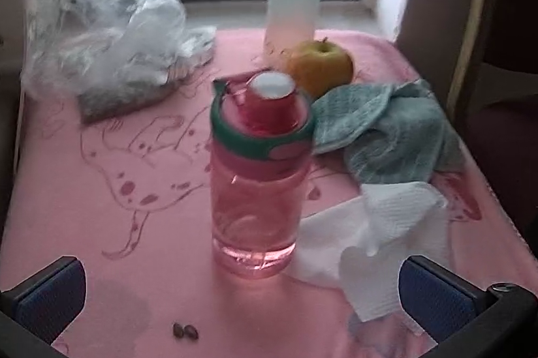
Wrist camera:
Question: Would nudging the camera leftward bring the pink table cloth located at (85,169) closer to the middle of the view?
Answer: yes

Question: Which side of the image, right or left, is nearer to the green cloth located at (392,136)?
Answer: right

